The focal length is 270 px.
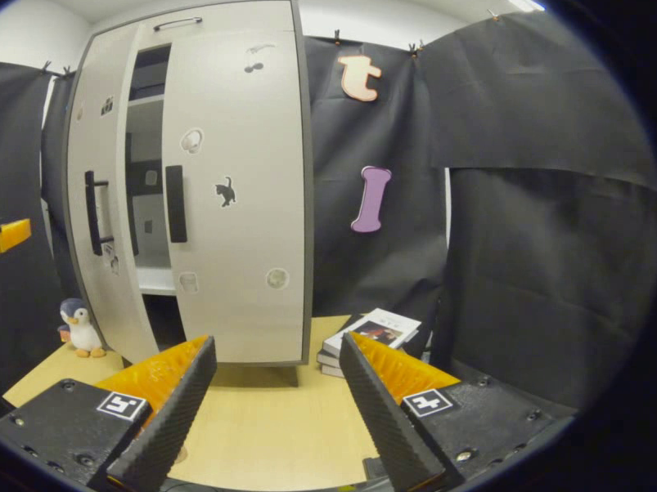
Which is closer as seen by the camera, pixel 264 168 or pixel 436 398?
pixel 436 398

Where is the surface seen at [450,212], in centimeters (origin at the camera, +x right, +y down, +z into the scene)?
(58.1, -16.5, 113.2)

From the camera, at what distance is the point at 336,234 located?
3.549 feet

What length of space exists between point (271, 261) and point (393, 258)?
2.624ft

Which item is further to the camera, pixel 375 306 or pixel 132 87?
pixel 375 306

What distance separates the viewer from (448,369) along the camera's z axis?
3.162ft

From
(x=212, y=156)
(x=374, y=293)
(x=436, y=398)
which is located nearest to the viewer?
(x=436, y=398)

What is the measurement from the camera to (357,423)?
489mm

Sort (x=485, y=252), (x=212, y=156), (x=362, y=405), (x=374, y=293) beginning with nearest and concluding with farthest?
1. (x=362, y=405)
2. (x=212, y=156)
3. (x=485, y=252)
4. (x=374, y=293)

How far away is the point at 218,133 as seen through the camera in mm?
384

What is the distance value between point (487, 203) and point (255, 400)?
3.175 feet

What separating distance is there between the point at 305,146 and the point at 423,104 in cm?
88.8

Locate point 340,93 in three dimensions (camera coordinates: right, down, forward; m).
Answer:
(0.088, -0.706, 0.918)

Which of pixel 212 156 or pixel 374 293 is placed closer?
pixel 212 156

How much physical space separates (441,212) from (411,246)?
22.7cm

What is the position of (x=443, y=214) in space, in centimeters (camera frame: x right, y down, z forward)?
(54.0, -15.6, 113.2)

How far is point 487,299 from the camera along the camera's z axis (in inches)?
31.83

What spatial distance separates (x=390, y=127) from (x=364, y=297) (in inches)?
33.62

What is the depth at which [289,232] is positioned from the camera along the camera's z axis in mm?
469

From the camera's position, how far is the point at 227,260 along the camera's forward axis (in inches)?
17.93

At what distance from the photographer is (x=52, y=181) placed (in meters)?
0.513

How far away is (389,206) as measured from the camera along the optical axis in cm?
109.2

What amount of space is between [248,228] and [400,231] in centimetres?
82.8
